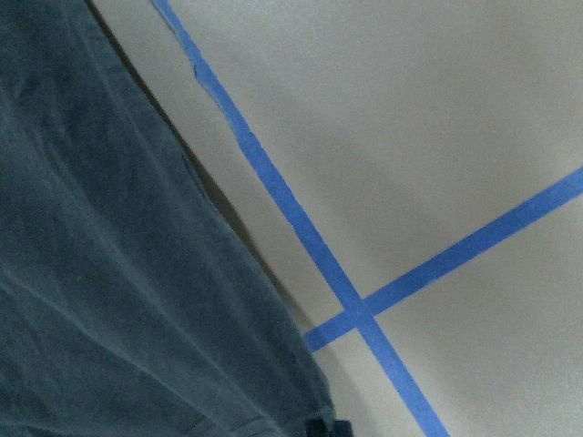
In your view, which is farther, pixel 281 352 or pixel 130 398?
pixel 130 398

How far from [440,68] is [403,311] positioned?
4.52 inches

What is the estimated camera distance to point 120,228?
8.33 inches

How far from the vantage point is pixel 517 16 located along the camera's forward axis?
0.610 ft

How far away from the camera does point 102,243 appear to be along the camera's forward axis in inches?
8.56

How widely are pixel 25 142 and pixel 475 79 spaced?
0.23 meters

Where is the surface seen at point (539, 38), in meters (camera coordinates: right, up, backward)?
(0.109, 0.079, -0.185)

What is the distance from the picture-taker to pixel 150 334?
0.21 meters

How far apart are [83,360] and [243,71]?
181mm

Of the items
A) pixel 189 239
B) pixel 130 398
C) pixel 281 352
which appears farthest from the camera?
pixel 130 398

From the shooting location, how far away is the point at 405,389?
0.20 m

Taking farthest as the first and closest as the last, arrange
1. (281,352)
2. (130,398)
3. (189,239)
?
1. (130,398)
2. (189,239)
3. (281,352)

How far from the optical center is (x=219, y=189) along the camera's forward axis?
0.702 feet

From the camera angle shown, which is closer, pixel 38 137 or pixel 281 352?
pixel 281 352

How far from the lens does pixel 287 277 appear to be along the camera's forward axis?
0.21 meters

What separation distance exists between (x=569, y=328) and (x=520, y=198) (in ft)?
0.21

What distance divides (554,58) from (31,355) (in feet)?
1.02

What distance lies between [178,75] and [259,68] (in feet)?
0.14

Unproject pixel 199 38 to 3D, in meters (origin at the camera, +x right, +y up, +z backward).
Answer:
(-0.046, 0.089, -0.211)

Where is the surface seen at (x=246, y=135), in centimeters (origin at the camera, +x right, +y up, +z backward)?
(-2.3, 4.1, -21.0)

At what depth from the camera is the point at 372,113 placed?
7.84 inches

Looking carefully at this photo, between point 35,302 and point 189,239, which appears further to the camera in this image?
point 35,302

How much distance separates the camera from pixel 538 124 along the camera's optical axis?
0.19m
